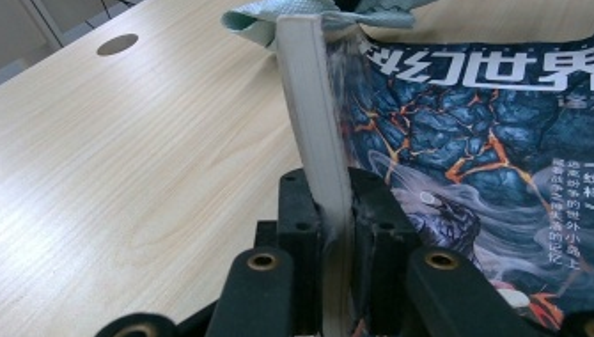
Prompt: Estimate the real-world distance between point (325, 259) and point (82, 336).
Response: Approx. 159 millimetres.

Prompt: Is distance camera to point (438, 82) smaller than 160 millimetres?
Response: Nope.

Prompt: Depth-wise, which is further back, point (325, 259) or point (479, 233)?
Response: Point (479, 233).

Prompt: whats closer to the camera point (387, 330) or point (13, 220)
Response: Point (387, 330).

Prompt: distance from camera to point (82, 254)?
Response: Approx. 223 millimetres.

